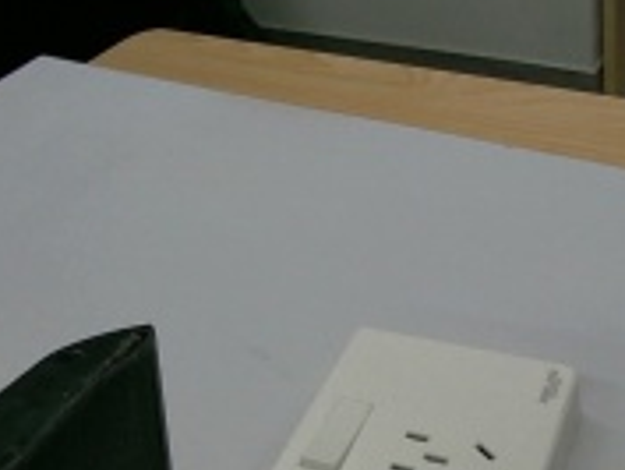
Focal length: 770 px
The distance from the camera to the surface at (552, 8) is 55.9 inches.
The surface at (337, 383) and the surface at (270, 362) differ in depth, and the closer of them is the surface at (337, 383).
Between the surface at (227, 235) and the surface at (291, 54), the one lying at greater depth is the surface at (291, 54).
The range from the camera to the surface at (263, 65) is 23.4 inches.
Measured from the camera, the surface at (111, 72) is 23.5 inches away.
